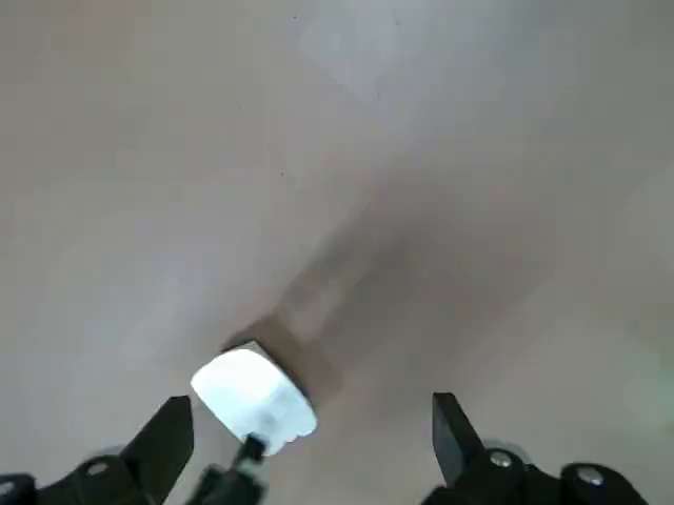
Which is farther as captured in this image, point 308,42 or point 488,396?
point 488,396

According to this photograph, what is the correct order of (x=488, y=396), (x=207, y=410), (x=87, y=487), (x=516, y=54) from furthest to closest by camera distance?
1. (x=207, y=410)
2. (x=488, y=396)
3. (x=516, y=54)
4. (x=87, y=487)

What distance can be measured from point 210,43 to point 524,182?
361 mm

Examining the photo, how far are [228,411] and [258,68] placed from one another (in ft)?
1.313

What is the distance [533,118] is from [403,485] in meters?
0.509

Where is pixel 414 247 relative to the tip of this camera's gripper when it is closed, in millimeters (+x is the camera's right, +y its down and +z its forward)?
(96, -62, 313)

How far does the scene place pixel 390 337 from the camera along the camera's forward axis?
1.661ft

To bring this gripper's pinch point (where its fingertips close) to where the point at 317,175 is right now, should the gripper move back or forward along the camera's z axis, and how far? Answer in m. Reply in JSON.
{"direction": "forward", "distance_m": 0.295}

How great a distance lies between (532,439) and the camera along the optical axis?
53.8 cm

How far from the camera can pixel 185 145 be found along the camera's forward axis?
450 mm

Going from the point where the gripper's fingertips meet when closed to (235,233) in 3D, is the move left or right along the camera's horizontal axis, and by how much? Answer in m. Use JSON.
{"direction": "left", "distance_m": 0.112}

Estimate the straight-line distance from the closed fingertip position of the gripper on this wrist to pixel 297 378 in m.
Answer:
0.397

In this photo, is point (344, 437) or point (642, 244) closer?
point (642, 244)

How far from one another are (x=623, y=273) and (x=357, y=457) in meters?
0.412

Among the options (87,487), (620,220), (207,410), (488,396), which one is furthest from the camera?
(207,410)

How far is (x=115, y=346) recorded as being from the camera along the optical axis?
1.770 feet

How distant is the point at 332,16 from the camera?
0.400m

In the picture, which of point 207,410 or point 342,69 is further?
point 207,410

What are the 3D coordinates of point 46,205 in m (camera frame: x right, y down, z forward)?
(-0.348, -0.058, 0.482)

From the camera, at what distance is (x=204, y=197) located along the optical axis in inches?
18.37

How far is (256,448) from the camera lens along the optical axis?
0.503 meters

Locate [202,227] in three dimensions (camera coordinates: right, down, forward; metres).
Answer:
(-0.159, -0.031, 0.479)

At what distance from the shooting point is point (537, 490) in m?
0.092

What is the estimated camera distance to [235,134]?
0.442 m

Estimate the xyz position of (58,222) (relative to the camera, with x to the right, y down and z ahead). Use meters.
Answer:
(-0.338, -0.038, 0.488)

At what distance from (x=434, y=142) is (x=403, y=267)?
14.4 cm

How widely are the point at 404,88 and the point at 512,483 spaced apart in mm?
397
